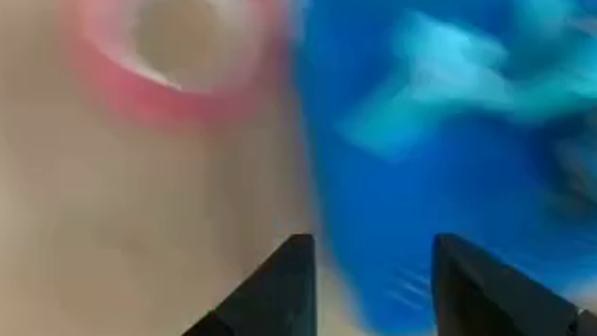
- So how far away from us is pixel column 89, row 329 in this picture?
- 0.197 metres
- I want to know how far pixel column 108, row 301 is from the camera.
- 0.199 metres
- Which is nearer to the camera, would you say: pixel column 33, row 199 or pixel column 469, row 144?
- pixel column 33, row 199
